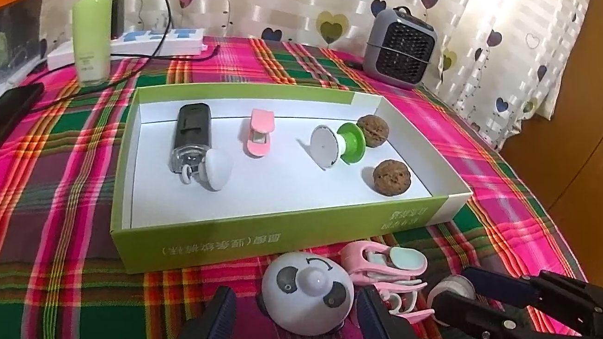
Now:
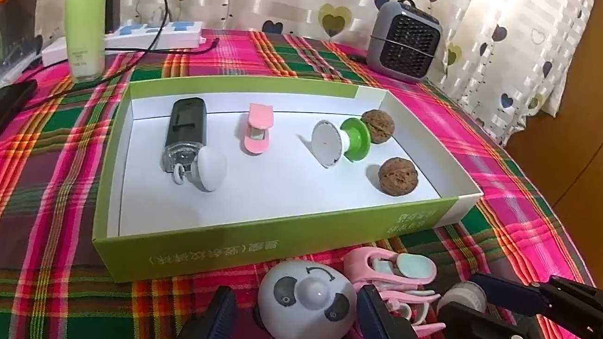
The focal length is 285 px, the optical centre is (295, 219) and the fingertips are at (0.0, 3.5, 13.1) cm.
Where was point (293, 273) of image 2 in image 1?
[294, 263]
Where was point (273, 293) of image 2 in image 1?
[276, 281]
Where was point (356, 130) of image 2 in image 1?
[352, 135]
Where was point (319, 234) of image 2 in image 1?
[319, 228]
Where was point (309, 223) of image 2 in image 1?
[309, 218]
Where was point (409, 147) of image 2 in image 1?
[402, 150]
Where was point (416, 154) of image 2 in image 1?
[409, 156]
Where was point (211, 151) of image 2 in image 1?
[217, 153]
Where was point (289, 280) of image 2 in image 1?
[291, 269]
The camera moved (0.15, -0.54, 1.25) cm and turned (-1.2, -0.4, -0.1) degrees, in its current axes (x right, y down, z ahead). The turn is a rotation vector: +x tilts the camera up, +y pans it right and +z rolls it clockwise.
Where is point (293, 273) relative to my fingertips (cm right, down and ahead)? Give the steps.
Match in image 1: (294, 263)
Lens distortion: small
Without the rotation = (294, 263) rotated by (1.2, 0.4, 0.1) degrees = (296, 257)
Shift in y = 257 - 273 = -16 px
Pixels from centre = 257 - 219 = 38 px
Depth = (focal length × move down - pixels from centre × move ahead) / shift = (285 × (-0.54) - 38 × 1.25) / (-16) = (-153.9 - 47.5) / (-16) = -201.4 / (-16) = 12.6 cm
Right of the camera = (x - centre x) × depth / focal length = (293 - 295) × 12.6 / 285 = -0.1 cm
Down from the camera = (y - centre y) × depth / focal length = (273 - 219) × 12.6 / 285 = 2.4 cm
From the fingertips = (right, down, depth) - fingertips = (-0.1, 2.4, 12.6) - (0.0, 3.5, 13.1) = (-0.1, -1.1, -0.5) cm
Between the fingers? maybe
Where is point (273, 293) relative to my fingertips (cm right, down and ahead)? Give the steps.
Match in image 1: (276, 281)
Lens distortion: small
Without the rotation = (276, 281) rotated by (1.2, 0.4, 0.1) degrees = (278, 275)
Shift in y = 275 - 293 = -18 px
Pixels from centre = 275 - 219 = 56 px
Depth = (focal length × move down - pixels from centre × move ahead) / shift = (285 × (-0.54) - 56 × 1.25) / (-18) = (-153.9 - 70) / (-18) = -223.9 / (-18) = 12.4 cm
Right of the camera = (x - centre x) × depth / focal length = (273 - 295) × 12.4 / 285 = -1.0 cm
Down from the camera = (y - centre y) × depth / focal length = (293 - 219) × 12.4 / 285 = 3.2 cm
From the fingertips = (right, down, depth) - fingertips = (-1.0, 3.2, 12.4) - (0.0, 3.5, 13.1) = (-1.0, -0.3, -0.7) cm
Between the fingers? yes
